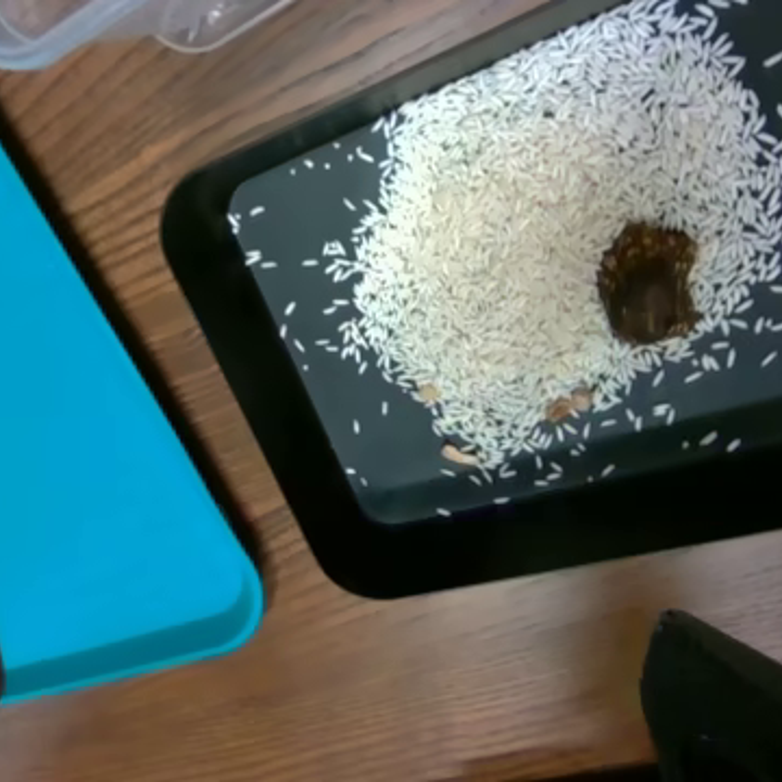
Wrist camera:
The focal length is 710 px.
fingertips to the teal tray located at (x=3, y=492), forward component along the tool axis only, in centimetres? Just the number. 25.2
For alignment with the teal tray, what lateral step should the arm take, in centimetres? left: 17.3
